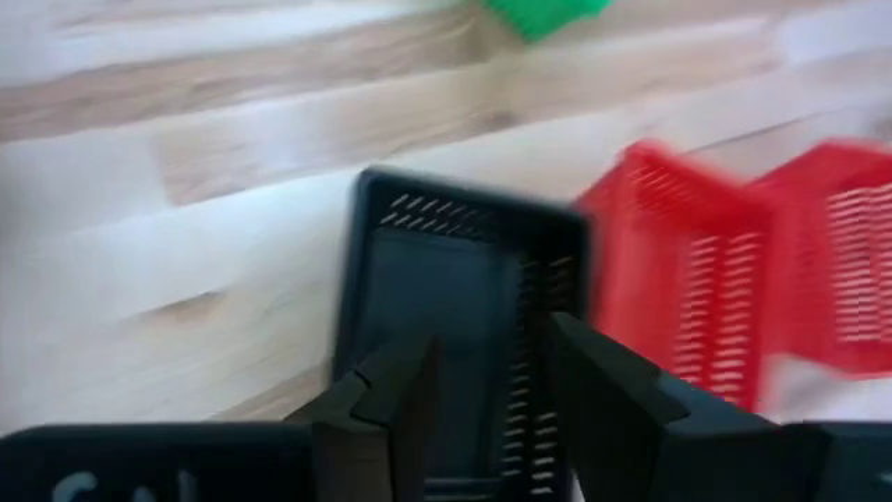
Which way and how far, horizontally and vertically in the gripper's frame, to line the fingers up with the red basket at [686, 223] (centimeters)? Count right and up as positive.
[14.5, -2.6]

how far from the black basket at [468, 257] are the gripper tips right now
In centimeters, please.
14.4

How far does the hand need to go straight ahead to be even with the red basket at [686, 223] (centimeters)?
19.0

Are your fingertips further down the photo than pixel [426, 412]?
no

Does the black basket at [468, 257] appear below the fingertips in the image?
no

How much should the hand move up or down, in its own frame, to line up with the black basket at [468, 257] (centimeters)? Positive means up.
-3.1

